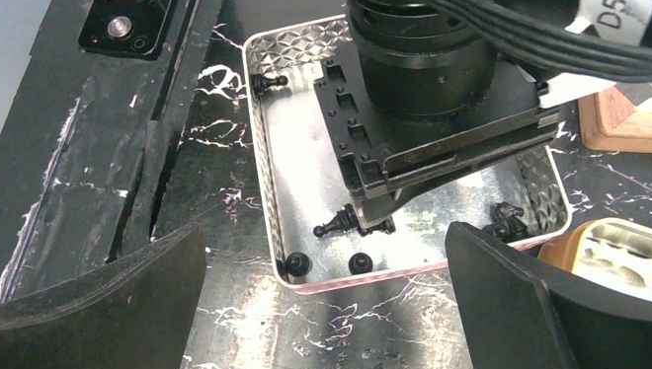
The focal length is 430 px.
Q1. Under 20 centimetres from the camera, the knight at (506, 220)? Reply YES or NO.
A1. NO

Q2. The tin at (259, 161) or the spot at pixel (473, 273), farther from camera?
A2. The tin at (259, 161)

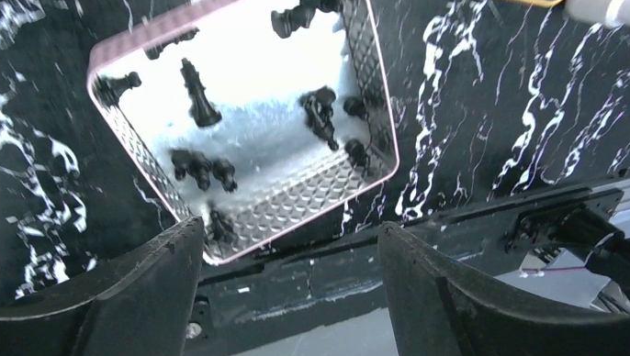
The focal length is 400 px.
Q3. Under 20 centimetres from the camera, the pink-rimmed metal tin at (369, 64)? Reply YES or NO.
A3. NO

Q4. The spot at pixel (381, 89) or the spot at pixel (229, 271), farther from camera?
A4. The spot at pixel (229, 271)

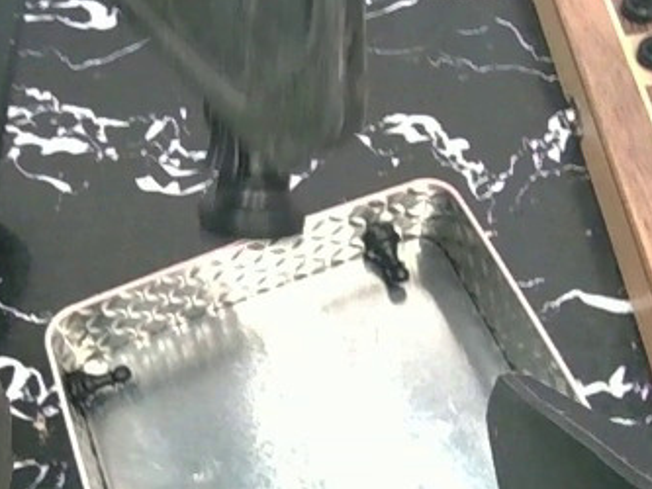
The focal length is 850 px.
Q5. Under 20 centimetres from the camera, the spot at pixel (65, 300)? Reply YES or NO.
A5. NO

Q6. The spot at pixel (545, 218) or the silver tin at (108, 333), farther from camera?
A6. The spot at pixel (545, 218)

